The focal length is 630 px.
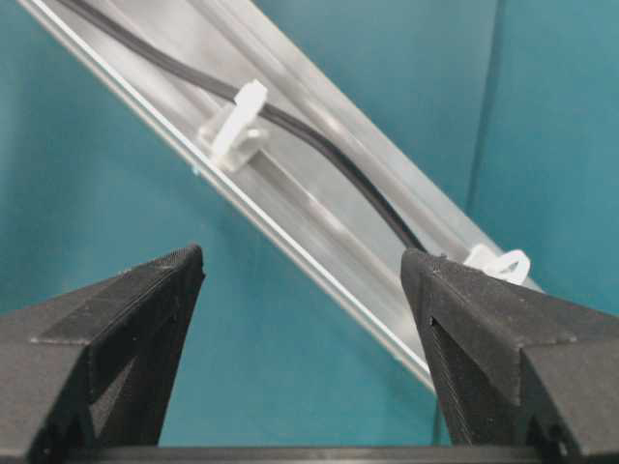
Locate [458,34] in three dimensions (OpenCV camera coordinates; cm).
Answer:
(7.3, -9.9, 30.1)

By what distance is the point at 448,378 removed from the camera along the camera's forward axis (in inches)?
5.06

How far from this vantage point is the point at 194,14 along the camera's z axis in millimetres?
254

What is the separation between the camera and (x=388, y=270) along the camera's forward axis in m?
0.259

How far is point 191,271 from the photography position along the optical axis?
14.4 cm

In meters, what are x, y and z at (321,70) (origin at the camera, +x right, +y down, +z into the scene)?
(0.007, -0.077, 0.284)

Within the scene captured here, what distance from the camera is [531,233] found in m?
0.303

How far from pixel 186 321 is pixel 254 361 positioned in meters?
0.129

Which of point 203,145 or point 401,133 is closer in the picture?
point 203,145

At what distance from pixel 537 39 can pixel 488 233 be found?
3.97 inches

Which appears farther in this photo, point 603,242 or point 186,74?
point 603,242

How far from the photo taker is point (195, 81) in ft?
0.786

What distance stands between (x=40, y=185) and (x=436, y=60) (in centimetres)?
18.6

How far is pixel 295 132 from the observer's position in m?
0.227

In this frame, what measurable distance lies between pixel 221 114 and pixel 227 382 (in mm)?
111

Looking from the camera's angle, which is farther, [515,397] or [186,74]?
[186,74]

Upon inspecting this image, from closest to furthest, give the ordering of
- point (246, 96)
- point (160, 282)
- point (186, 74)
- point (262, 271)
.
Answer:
point (160, 282), point (246, 96), point (186, 74), point (262, 271)

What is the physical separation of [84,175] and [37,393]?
0.200 metres

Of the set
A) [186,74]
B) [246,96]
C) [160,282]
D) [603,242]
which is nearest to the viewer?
[160,282]

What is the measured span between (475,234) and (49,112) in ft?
0.604

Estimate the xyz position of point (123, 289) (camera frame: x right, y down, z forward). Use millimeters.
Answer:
(-32, 8, 110)

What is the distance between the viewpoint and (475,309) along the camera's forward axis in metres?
0.102

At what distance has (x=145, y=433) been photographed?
0.398ft
